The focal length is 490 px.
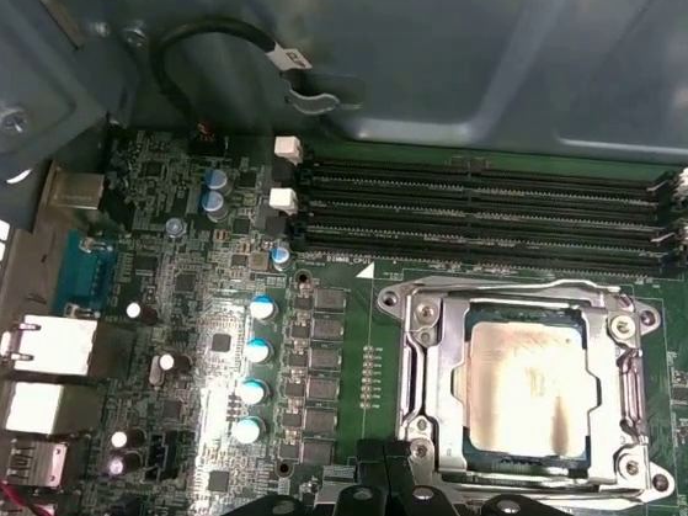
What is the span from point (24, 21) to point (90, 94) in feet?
0.089

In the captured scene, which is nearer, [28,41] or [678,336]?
[28,41]

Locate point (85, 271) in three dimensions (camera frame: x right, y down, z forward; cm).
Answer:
(-9.0, 0.5, 17.1)

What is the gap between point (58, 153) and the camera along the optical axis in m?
0.162

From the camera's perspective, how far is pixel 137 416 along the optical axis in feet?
0.545

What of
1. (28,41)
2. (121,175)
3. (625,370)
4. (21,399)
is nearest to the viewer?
(28,41)

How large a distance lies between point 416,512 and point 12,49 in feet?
0.449

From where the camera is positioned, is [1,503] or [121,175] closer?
[1,503]

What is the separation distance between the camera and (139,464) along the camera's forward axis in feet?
0.517

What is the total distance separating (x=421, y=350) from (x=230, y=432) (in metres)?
0.071

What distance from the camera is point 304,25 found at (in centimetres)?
14.4

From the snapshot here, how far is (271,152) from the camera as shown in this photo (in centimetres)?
19.4

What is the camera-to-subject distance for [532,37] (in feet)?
0.453

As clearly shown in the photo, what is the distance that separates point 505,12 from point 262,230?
4.17 inches

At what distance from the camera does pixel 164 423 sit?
16.6cm

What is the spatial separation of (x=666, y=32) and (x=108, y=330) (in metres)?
0.183

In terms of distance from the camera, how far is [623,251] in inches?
7.09

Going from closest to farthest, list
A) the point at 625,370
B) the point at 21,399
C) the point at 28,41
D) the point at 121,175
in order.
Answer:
the point at 28,41 < the point at 21,399 < the point at 625,370 < the point at 121,175

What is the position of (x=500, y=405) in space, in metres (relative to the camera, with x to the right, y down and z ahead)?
(0.052, 0.049, 0.159)

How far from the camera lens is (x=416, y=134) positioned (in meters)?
0.193

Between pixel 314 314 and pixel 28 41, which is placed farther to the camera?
pixel 314 314

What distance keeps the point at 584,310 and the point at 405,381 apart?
0.223 feet

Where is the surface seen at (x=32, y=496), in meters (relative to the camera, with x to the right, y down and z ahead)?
(-0.095, 0.073, 0.146)
